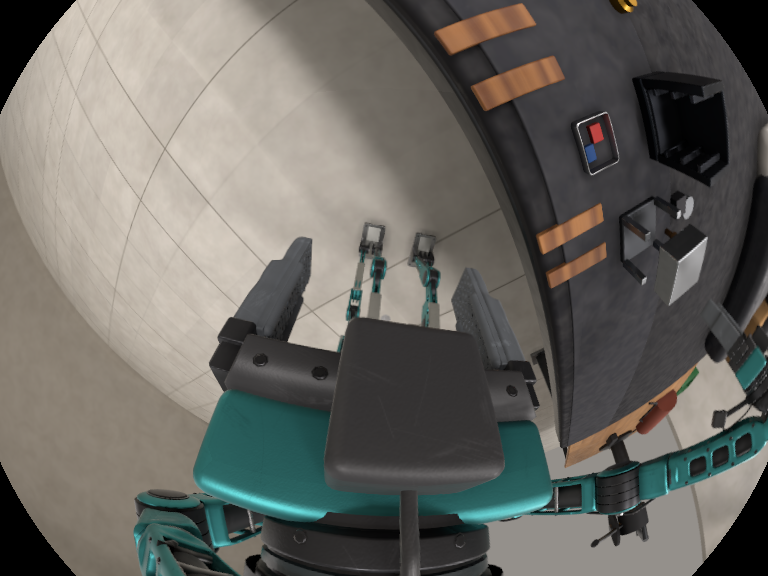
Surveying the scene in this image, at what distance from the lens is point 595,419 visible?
3.210 feet

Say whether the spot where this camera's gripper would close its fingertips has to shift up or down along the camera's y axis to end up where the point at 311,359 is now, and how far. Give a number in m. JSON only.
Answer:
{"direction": "down", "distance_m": 0.031}

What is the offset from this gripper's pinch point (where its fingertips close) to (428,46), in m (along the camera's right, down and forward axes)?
(0.062, -0.333, 0.083)

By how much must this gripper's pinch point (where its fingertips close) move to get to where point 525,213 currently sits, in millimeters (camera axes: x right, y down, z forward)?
(233, -113, 206)

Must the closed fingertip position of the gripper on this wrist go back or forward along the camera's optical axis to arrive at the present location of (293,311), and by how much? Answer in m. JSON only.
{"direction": "back", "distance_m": 0.032}

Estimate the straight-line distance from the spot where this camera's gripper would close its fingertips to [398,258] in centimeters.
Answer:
128.2

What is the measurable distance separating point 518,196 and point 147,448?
5.58 m

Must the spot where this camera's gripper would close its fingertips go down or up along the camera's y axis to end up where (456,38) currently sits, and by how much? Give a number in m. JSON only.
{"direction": "up", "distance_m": 0.303}

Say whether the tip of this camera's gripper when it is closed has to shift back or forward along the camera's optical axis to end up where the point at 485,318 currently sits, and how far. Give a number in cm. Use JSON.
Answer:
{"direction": "back", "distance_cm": 4.1}

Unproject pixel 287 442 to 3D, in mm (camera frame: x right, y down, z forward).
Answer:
(-22, 35, 48)

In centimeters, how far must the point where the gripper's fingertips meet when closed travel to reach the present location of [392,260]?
128.8

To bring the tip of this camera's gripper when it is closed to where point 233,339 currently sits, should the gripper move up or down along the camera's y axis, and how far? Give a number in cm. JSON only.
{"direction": "down", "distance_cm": 2.9}

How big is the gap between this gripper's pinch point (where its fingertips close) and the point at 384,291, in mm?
1416

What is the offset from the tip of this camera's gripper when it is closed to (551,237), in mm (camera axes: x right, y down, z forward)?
(284, -75, 205)

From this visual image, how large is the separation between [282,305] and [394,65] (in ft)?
4.01

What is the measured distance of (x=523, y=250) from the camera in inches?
19.98

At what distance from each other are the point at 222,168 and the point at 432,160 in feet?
3.68

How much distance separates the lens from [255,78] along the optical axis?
0.82 metres

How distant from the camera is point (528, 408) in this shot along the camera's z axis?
0.218ft

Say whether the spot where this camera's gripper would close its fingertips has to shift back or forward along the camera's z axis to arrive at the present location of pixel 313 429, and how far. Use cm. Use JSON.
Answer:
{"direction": "back", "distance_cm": 10.6}
